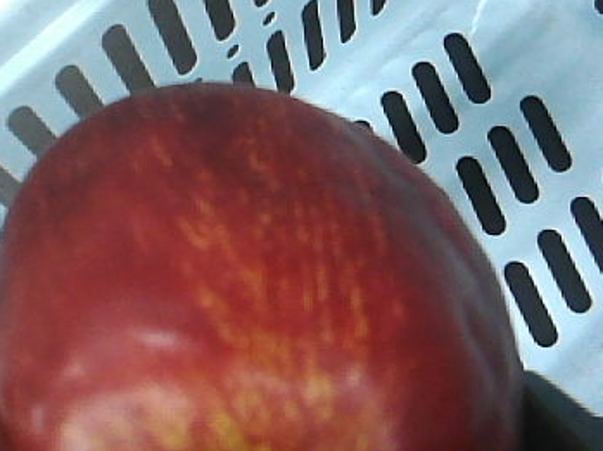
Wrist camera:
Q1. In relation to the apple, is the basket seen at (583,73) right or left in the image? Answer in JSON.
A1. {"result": "right"}

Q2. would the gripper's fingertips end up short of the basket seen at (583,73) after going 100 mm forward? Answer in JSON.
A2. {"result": true}

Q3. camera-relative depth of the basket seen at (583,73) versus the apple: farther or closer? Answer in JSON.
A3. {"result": "farther"}

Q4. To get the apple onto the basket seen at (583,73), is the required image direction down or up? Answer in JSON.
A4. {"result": "up"}

